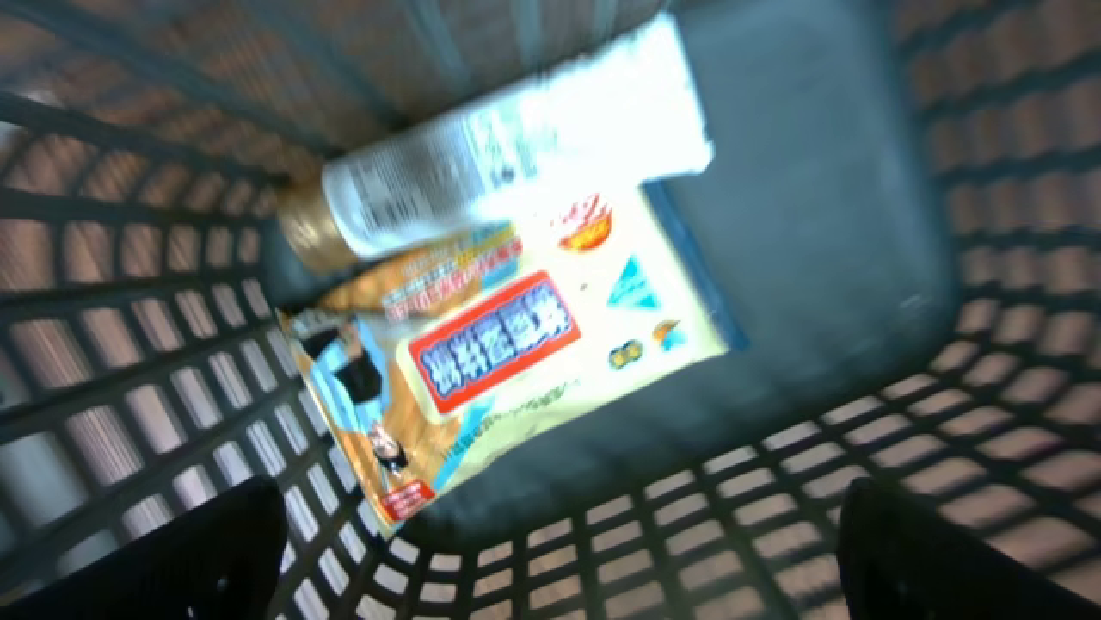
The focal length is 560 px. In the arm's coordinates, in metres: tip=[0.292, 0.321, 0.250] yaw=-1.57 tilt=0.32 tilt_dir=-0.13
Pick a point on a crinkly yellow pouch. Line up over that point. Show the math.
Crinkly yellow pouch: at (513, 324)
Going straight down, the gripper lands at: (535, 326)
Error right in the image ≈ -0.011 m
Error up in the image ≈ 0.000 m
Image right, in the arm's axes = (cos(yaw), sin(yaw)) = (cos(-1.57), sin(-1.57)) = (0.001, -1.000)
Image up, in the arm's axes = (-sin(yaw), cos(yaw)) = (1.000, 0.001)
Move = error right × image right + error up × image up = -0.011 × (0.001, -1.000) + 0.000 × (1.000, 0.001) = (0.000, 0.011) m
New position = tip + move = (0.292, 0.321) + (0.000, 0.011) = (0.292, 0.332) m
Distance to move = √(0.000² + 0.011²) = 0.011 m
Lined up before the move (within 0.02 m)? 0.011 < 0.02, so yes
